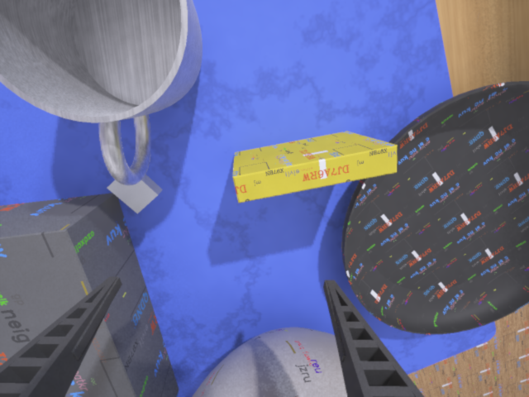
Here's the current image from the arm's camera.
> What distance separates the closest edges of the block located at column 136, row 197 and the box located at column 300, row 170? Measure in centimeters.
About 6.5 cm
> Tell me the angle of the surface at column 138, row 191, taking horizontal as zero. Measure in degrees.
About 0 deg
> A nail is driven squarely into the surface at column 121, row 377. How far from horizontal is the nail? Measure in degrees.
About 89 deg
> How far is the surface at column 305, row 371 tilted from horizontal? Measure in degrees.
About 79 deg
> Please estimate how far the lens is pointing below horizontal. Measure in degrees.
About 69 deg
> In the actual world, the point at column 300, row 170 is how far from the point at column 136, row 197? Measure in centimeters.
About 13.4 cm
